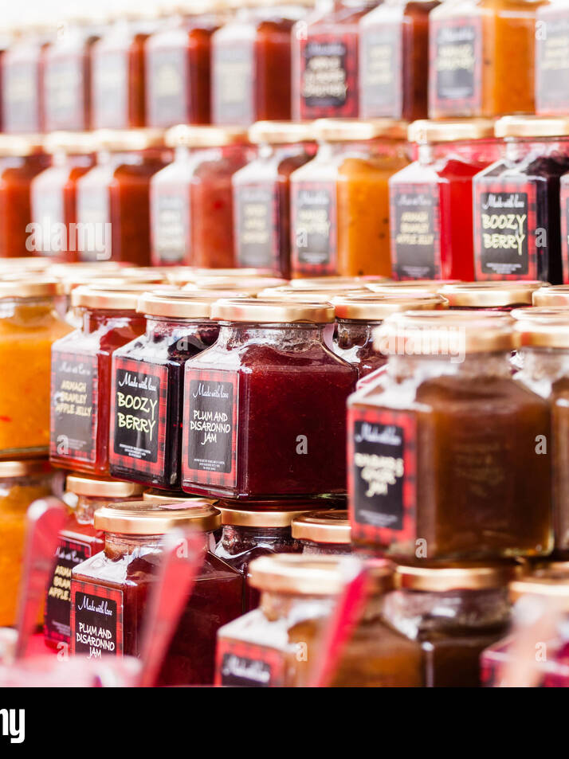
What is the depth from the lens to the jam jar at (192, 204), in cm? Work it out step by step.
Edges: (198, 125), (198, 267)
Actual size across the line of sight ~ 28.7 cm
Size in the image = 267 - 125 = 142 px
Focal length ~ 1370 px
Depth = focal length * actual size / size in the image = 1370 * 28.7 / 142 = 276.9 cm
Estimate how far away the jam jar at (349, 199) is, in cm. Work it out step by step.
Edges: (349, 119), (349, 276)
Actual size across the line of sight ~ 28.3 cm
Size in the image = 276 - 119 = 157 px
Depth = focal length * actual size / size in the image = 1370 * 28.3 / 157 = 246.9 cm
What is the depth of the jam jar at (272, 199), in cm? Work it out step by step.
Edges: (283, 121), (251, 266)
Actual size across the line of sight ~ 28.7 cm
Size in the image = sqrt((283 - 251)**2 + (266 - 121)**2) = 148 px
Depth = focal length * actual size / size in the image = 1370 * 28.7 / 148 = 265.7 cm
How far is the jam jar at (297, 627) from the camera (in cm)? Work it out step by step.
Edges: (215, 650), (422, 650)
Actual size across the line of sight ~ 21.6 cm
Size in the image = 422 - 215 = 207 px
Depth = focal length * actual size / size in the image = 1370 * 21.6 / 207 = 143.0 cm
